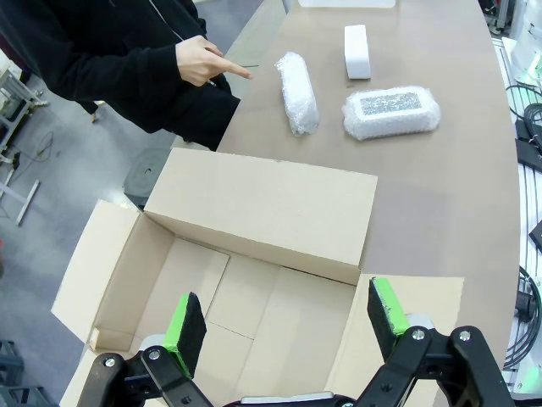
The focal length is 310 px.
Q1. what's the real distance point [282, 337] to the cardboard box at [262, 212]
Use a full sentence.
A1. Taking depth into account, point [282, 337] and the cardboard box at [262, 212] are 19 cm apart.

Q2. What distance is the bundles at [297, 91] from the camera at? Use a full sentence.
A2. From where the picture was taken, the bundles at [297, 91] are about 52 cm away.

Q3. I'm wondering how far the clock at [357, 50] is from the bundles at [297, 91]. Use a full sentence.
A3. In the real scene, the bundles at [297, 91] and the clock at [357, 50] are separated by 17 cm, point to point.

Q4. How far does point [30, 250] lie from the point of view of this shot? Use a full sentence.
A4. Point [30, 250] appears at a camera distance of 211 cm.

Q5. what is distance of the clock at [357, 50] to the camera
Use a full sentence.
A5. The scene depth at the clock at [357, 50] is 55 cm.

Q6. Let me know the depth of the cardboard box at [262, 212]. Use a full sentence.
A6. The cardboard box at [262, 212] lies at roughly 40 cm from the camera.

Q7. Along the viewing direction, how far away is point [456, 151]? Use a full sentence.
A7. Measured from the camera, point [456, 151] is 47 cm away.

